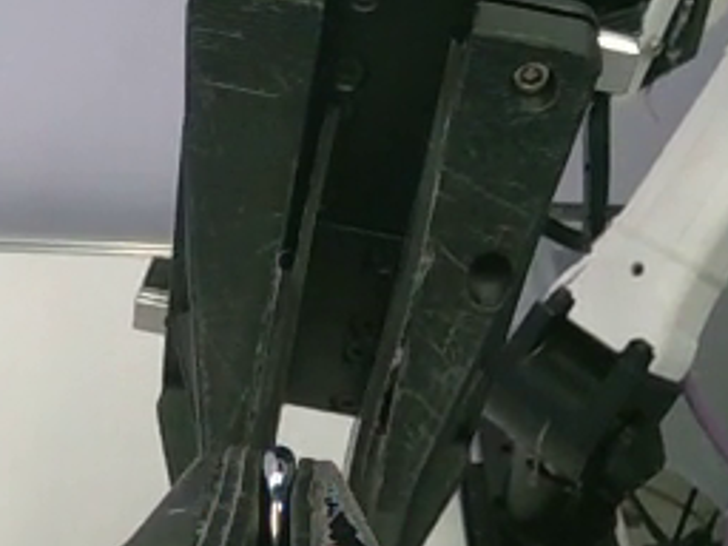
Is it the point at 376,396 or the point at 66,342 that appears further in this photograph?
the point at 66,342

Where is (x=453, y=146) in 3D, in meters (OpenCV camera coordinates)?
(0.014, -0.020, 0.184)

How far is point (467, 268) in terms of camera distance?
0.189 metres

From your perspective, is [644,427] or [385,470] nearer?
[385,470]

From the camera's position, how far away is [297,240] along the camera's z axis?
7.56 inches

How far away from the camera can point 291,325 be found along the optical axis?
0.189 m

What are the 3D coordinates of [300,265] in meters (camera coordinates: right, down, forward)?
(-0.011, -0.001, 0.191)

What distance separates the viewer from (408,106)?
0.194 m

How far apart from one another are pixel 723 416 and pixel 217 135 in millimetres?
593

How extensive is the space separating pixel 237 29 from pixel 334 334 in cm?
6.3

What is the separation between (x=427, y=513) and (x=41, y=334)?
0.551m

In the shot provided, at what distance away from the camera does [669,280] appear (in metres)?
0.511

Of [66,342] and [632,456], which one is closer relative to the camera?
[632,456]

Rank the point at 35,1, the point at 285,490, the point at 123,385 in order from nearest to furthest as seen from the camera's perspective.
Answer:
1. the point at 285,490
2. the point at 123,385
3. the point at 35,1

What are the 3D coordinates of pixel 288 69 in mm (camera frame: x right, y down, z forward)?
(-12, -32, 181)

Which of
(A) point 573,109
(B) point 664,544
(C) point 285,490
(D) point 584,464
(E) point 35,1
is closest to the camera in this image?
(C) point 285,490

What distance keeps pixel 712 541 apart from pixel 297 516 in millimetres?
561

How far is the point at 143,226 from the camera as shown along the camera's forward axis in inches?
33.00

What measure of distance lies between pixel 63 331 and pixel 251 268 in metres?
0.545

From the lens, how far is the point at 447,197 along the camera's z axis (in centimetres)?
18.6

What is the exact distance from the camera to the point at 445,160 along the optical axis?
0.185 m

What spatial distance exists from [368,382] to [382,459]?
0.017 m

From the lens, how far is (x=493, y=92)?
182 mm
